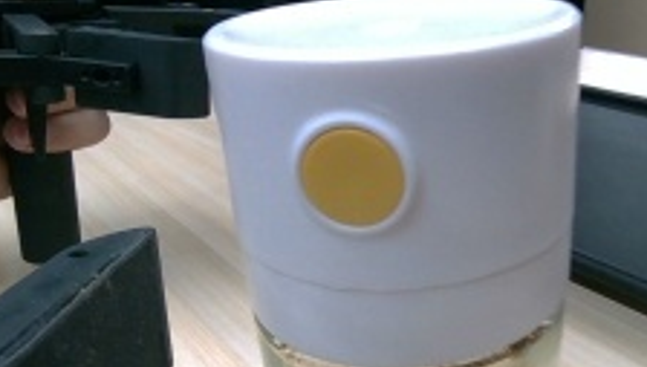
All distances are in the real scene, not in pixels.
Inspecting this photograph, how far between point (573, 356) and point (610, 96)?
28.5 centimetres

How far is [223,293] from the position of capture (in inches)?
10.87

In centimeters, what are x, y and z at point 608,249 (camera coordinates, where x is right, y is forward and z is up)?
(12.1, 25.2, -2.8)

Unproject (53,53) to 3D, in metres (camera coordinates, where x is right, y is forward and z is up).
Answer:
(-0.086, 0.217, 0.042)

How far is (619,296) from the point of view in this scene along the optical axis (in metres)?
0.24

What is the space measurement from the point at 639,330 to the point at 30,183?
250 mm

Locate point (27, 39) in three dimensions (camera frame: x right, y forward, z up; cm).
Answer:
(-9.2, 21.3, 4.5)

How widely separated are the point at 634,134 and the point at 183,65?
0.28 metres

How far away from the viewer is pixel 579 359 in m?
0.21

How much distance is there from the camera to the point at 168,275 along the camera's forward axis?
0.968 feet

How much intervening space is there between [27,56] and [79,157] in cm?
25.3

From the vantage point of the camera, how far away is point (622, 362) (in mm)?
203

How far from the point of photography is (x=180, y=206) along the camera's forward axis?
36.5cm

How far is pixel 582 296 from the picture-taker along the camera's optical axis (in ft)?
0.79

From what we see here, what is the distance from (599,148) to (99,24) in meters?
0.27

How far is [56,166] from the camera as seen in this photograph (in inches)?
11.07

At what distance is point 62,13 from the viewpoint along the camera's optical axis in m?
0.26
